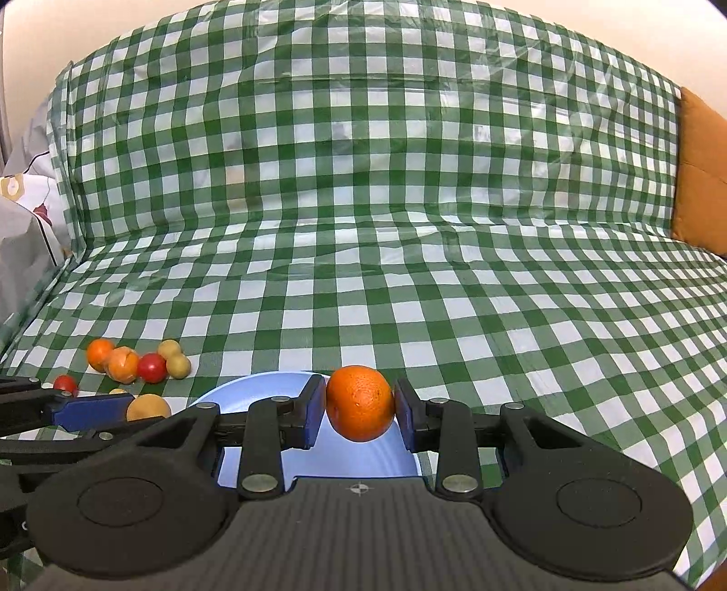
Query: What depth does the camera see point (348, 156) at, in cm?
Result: 52.6 cm
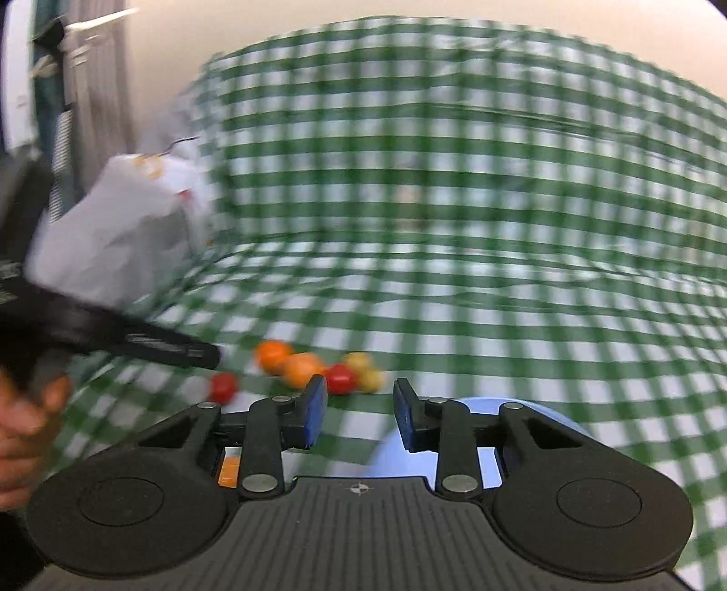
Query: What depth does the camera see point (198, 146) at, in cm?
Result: 55.2 cm
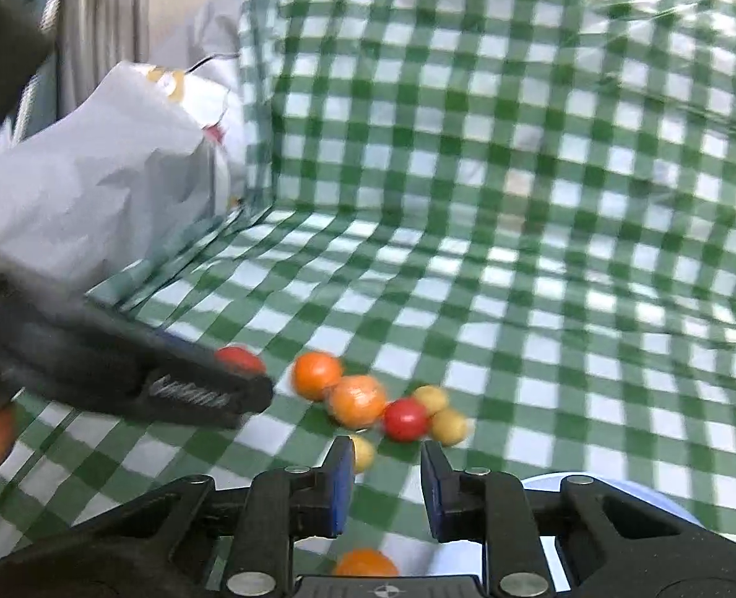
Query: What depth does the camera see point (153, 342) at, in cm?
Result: 9.5 cm
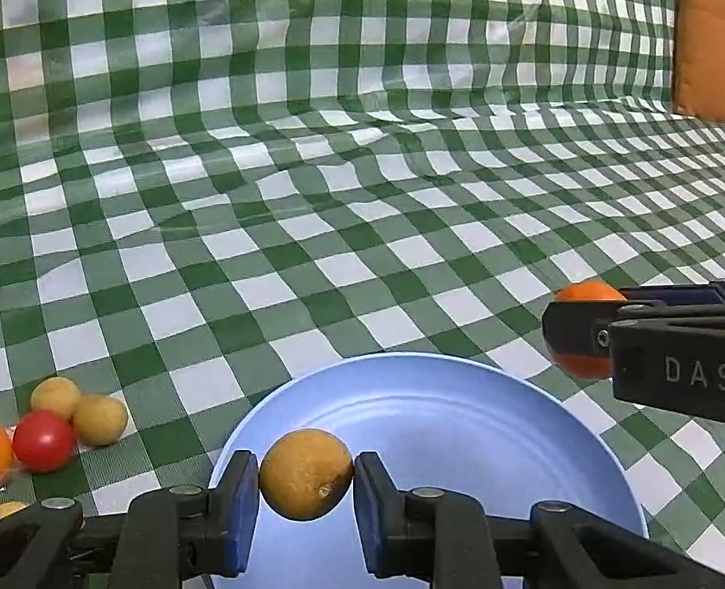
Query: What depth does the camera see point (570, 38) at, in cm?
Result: 75.3 cm
